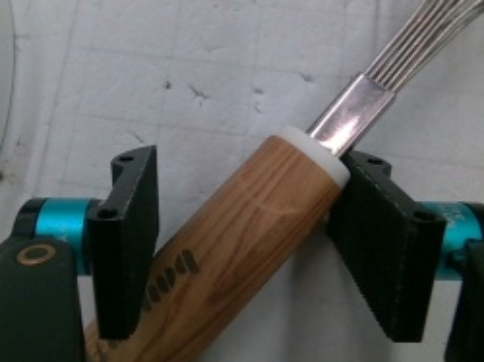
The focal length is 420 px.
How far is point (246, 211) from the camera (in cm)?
8.6
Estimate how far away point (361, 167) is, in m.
0.083
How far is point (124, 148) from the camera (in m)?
0.115
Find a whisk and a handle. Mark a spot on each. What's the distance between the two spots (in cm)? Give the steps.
Whisk: at (246, 229), depth ~ 8.8 cm
Handle: at (229, 248), depth ~ 8.5 cm
Offset in the image plane ~ 0.5 cm
Depth offset = 8.8 - 8.5 = 0.3 cm
Distance = sqrt(offset in the image plane**2 + depth offset**2) = sqrt(0.5**2 + 0.3**2) = 0.6 cm
